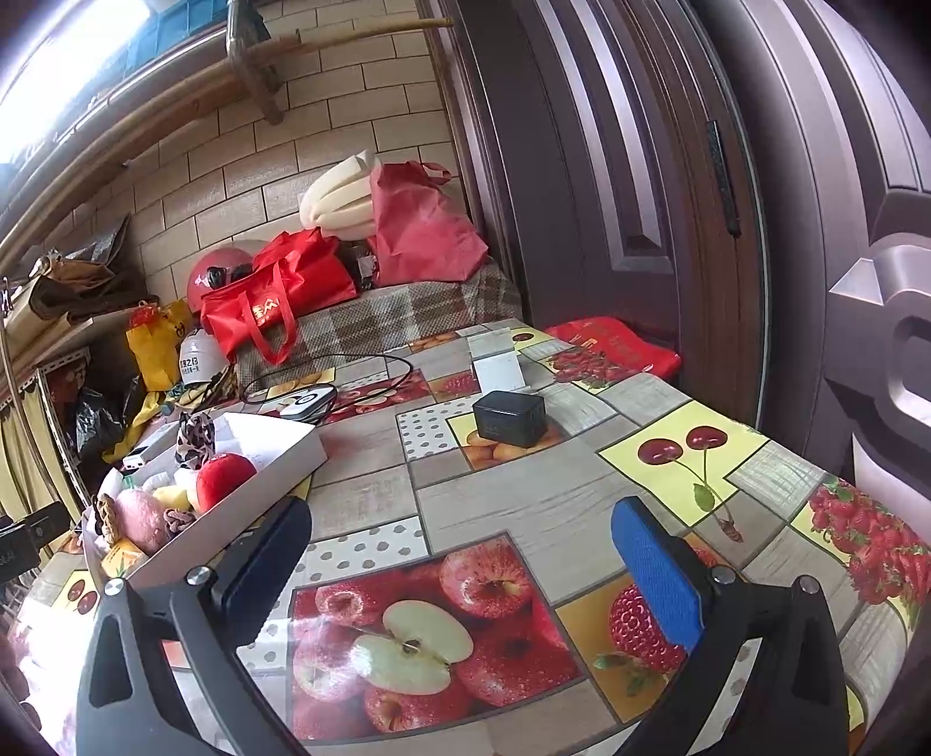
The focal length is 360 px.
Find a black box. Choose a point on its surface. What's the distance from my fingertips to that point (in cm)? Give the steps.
Where the fingertips would meet: pixel (464, 494), depth ≈ 12.9 cm
Black box: pixel (512, 418), depth ≈ 32.4 cm
Ahead = object depth - fingertip depth = 32.4 - 12.9 = 19.5 cm
Right of the fingertips ≈ 4.5 cm
Down from the fingertips ≈ -1.5 cm
Straight-line distance = sqrt(ahead^2 + right^2 + down^2) = sqrt(19.5^2 + 4.5^2 + (-1.5)^2) = 20.1 cm
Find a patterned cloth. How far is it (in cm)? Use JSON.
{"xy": [393, 316], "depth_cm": 81.5}
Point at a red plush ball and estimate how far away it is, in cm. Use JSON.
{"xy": [221, 473], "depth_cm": 26.0}
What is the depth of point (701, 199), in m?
0.315
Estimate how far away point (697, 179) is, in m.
0.307
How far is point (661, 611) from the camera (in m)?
0.068
